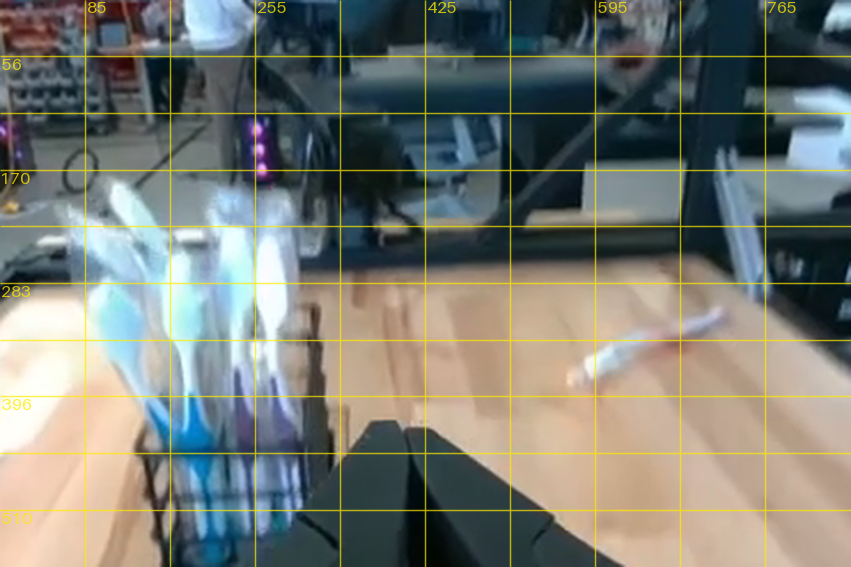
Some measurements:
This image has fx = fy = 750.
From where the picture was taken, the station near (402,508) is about 3.1 inches away.
